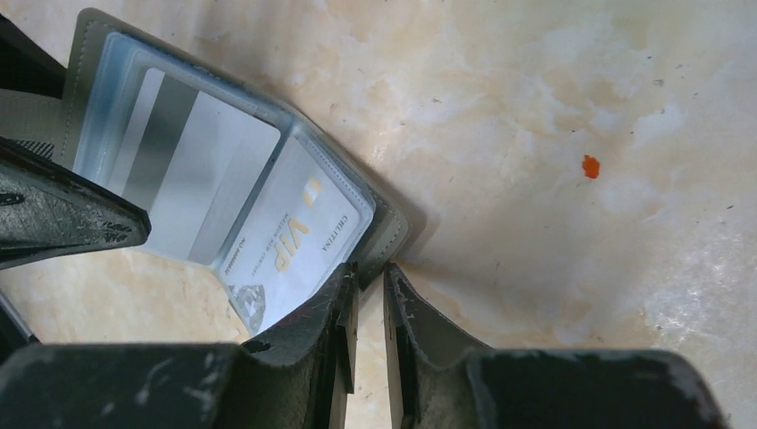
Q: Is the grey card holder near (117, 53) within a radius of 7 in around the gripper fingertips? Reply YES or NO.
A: YES
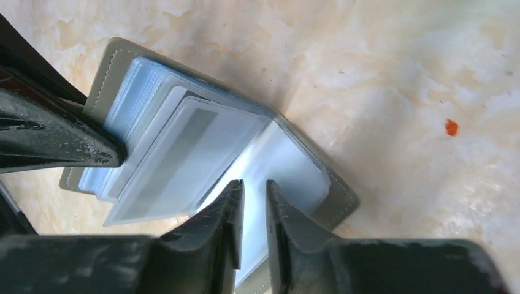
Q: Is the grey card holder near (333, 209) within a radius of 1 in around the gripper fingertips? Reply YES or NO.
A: NO
